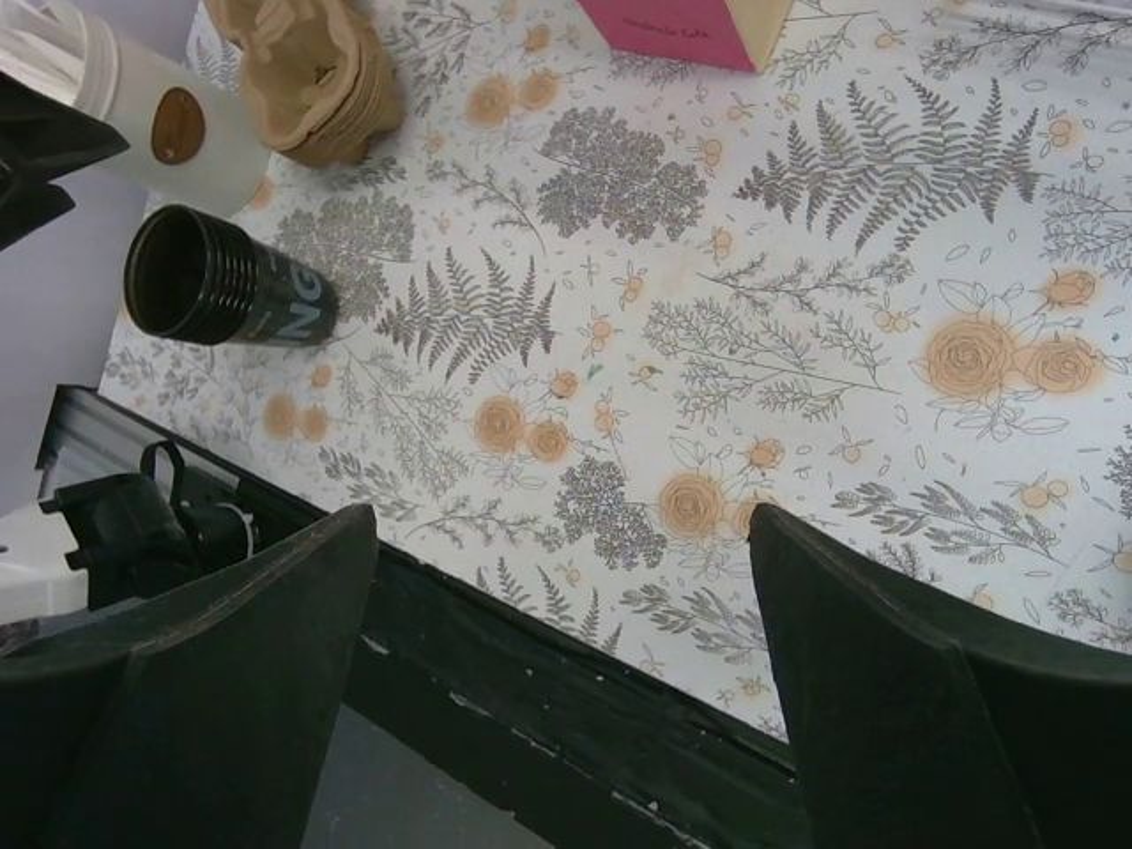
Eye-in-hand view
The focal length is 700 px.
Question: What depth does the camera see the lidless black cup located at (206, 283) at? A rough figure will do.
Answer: 44 centimeters

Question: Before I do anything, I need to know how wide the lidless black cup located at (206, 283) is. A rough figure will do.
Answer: 8 centimeters

